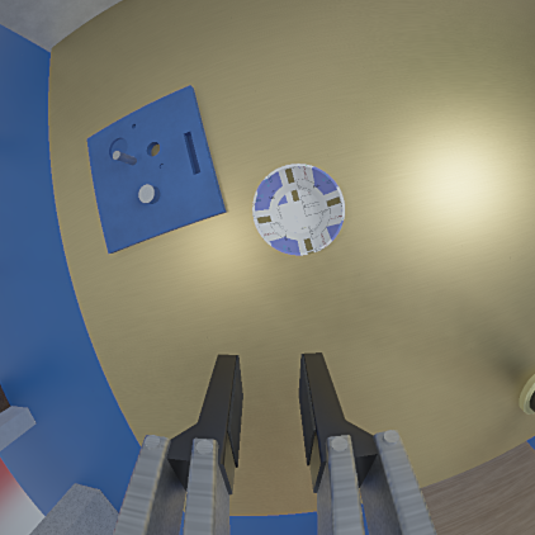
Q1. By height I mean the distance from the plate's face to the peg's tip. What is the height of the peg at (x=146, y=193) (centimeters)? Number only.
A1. 1.8

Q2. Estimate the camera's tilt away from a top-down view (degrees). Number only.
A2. 10

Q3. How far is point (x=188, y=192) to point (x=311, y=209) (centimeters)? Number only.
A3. 16.5

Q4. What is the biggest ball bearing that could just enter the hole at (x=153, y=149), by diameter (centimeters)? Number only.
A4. 2.3

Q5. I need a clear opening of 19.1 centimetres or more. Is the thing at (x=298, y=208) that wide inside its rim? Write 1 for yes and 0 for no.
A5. 0

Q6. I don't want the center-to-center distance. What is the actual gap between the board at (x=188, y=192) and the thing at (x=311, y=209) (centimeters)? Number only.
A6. 5.0

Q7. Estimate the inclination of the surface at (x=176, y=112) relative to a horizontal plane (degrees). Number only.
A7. 0

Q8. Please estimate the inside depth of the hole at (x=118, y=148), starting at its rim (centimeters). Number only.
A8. 0.6

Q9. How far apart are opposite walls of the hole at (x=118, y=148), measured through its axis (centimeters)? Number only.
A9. 3.6

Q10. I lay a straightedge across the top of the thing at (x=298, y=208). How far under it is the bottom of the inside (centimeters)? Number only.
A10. 3.9

